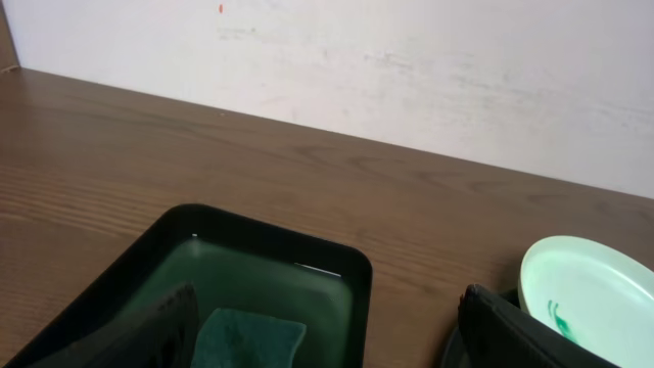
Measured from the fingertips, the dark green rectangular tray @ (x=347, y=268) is 20.9 centimetres away.
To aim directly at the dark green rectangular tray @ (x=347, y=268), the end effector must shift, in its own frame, down.
